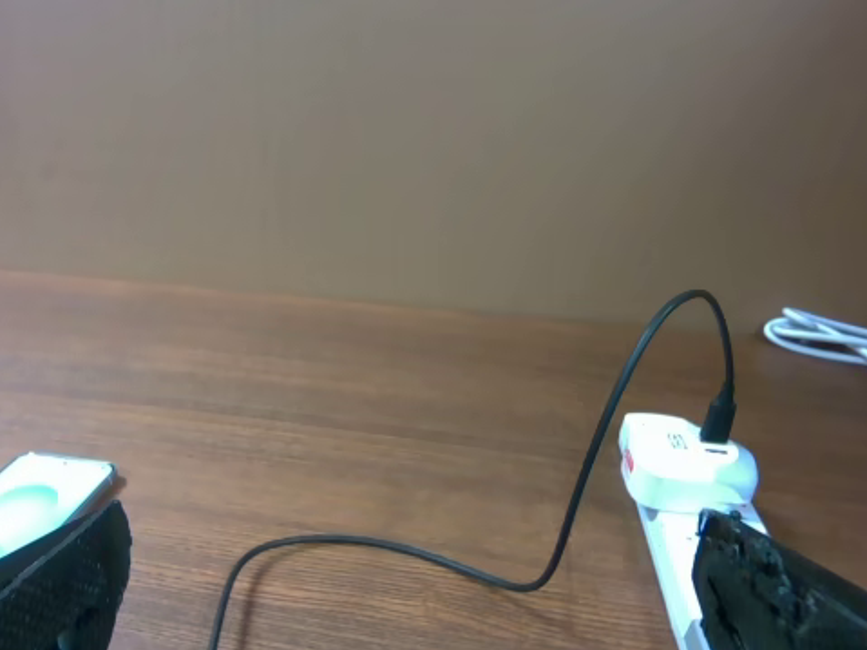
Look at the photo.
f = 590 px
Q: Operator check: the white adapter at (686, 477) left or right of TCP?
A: right
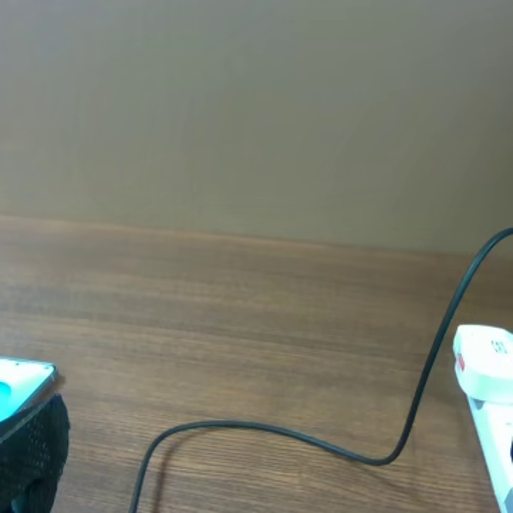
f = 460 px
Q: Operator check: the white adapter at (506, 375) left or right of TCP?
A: right
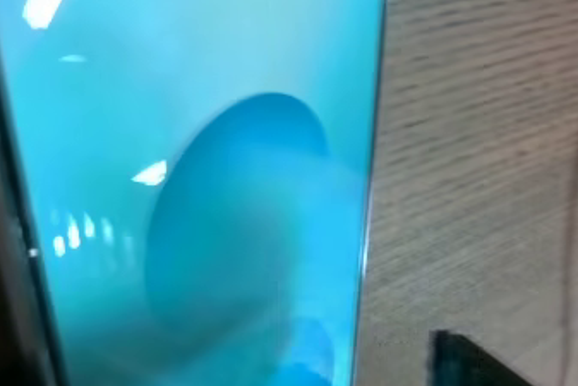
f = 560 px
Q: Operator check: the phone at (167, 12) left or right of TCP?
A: left
